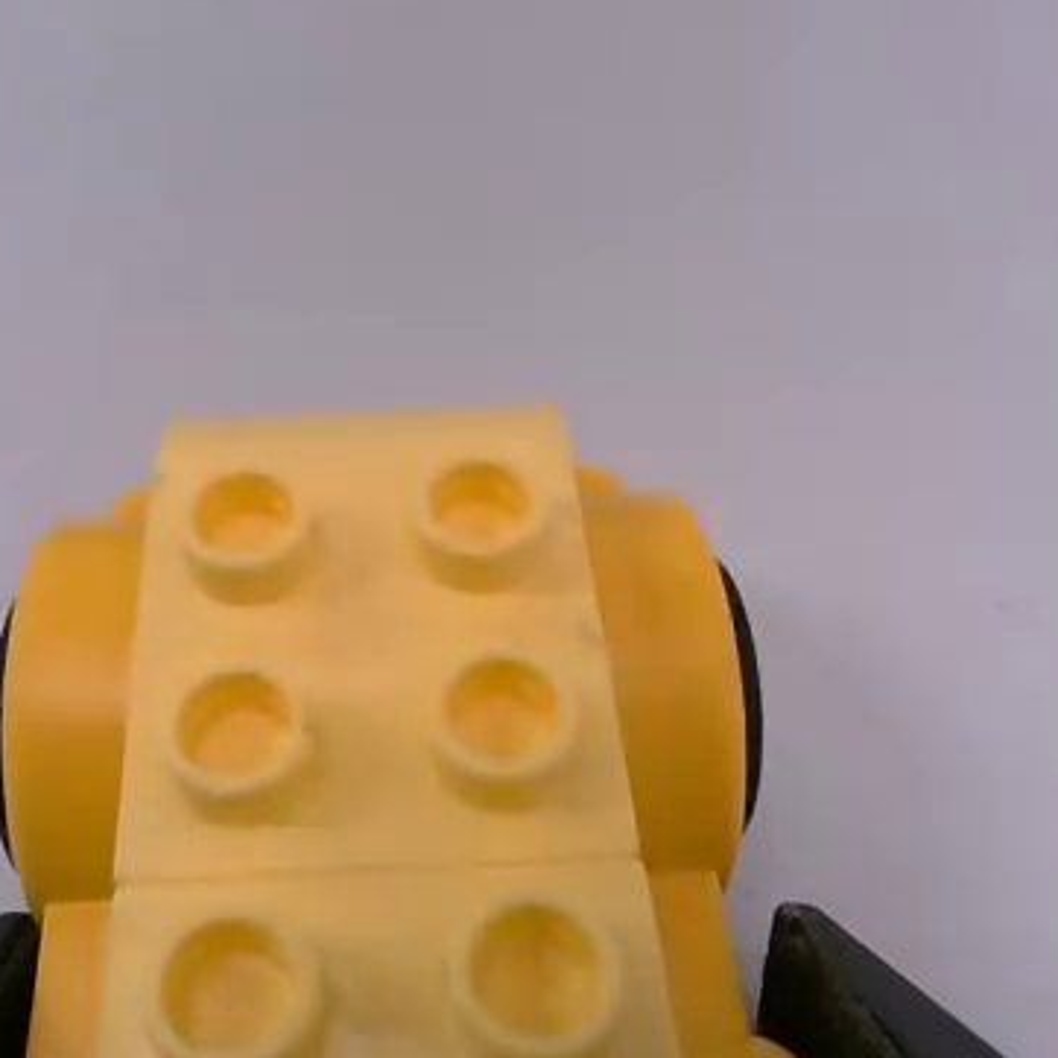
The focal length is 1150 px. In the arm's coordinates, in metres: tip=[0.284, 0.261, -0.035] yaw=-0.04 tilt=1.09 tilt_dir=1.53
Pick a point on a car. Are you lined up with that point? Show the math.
Car: at (390, 723)
Spot straight below the gripper: (406, 977)
Gap right in the image ≈ -0.001 m
Gap up in the image ≈ 0.006 m
Image right, in the arm's axes = (cos(yaw), sin(yaw)) = (cos(-0.04), sin(-0.04)) = (0.999, -0.040)
Image up, in the arm's axes = (-sin(yaw), cos(yaw)) = (0.040, 0.999)
Move = gap right × image right + gap up × image up = -0.001 × (0.999, -0.040) + 0.006 × (0.040, 0.999) = (-0.001, 0.006) m
Goal = tip + move = (0.284, 0.261) + (-0.001, 0.006) = (0.283, 0.267) m
Length of the move = √((-0.001)² + 0.006²) = 0.006 m
Lined up (within 0.02 m)? 0.006 < 0.02, so yes
